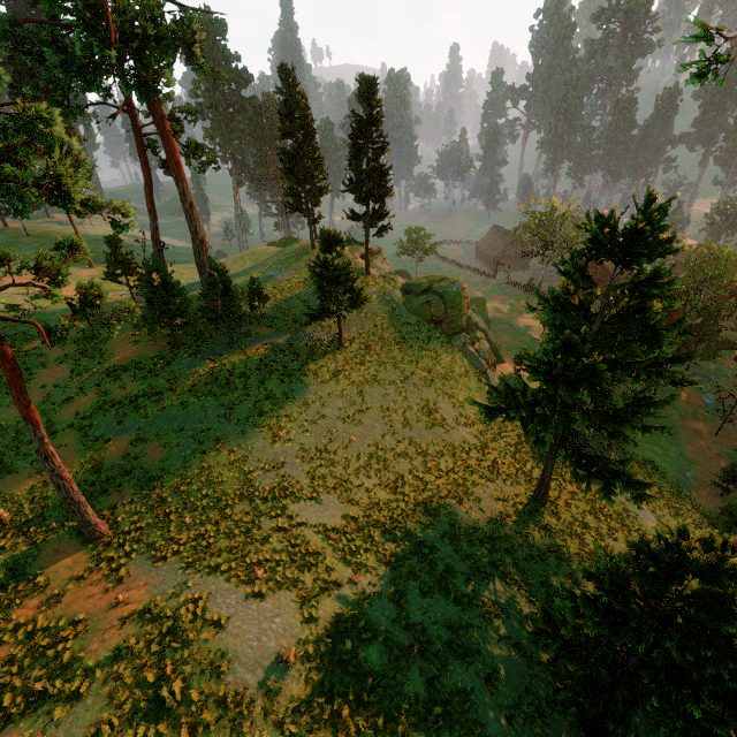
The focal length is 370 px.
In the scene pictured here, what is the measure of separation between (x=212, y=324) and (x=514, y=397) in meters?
23.2

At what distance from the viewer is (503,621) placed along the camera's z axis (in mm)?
14109

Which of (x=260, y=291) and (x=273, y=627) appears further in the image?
(x=260, y=291)

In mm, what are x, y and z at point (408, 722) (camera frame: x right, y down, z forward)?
(1044, 9309, 9688)

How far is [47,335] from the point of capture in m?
13.0

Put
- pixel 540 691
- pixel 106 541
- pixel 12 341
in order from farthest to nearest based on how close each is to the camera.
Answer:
pixel 12 341, pixel 106 541, pixel 540 691

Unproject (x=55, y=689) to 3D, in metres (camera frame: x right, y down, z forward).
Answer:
(-7.95, 8.15, 9.37)

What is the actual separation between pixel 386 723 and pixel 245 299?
1265 inches

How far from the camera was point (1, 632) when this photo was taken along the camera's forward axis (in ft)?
41.2

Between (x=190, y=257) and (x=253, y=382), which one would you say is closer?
(x=253, y=382)

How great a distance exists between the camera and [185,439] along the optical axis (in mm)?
20109

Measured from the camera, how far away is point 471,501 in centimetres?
2034

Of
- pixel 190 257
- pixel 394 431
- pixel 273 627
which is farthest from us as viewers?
pixel 190 257

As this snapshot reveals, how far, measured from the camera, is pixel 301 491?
18531 millimetres

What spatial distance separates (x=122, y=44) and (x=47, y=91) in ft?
120

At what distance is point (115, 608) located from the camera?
12164mm

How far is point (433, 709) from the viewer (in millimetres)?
10086

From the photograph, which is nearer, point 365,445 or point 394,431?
point 365,445

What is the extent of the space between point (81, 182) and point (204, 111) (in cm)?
8280

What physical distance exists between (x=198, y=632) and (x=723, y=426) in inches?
1977

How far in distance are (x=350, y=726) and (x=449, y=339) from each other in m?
29.5

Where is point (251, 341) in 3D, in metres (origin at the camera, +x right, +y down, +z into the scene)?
(-8.72, -2.02, 27.50)

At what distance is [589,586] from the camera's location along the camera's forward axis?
17.6 meters
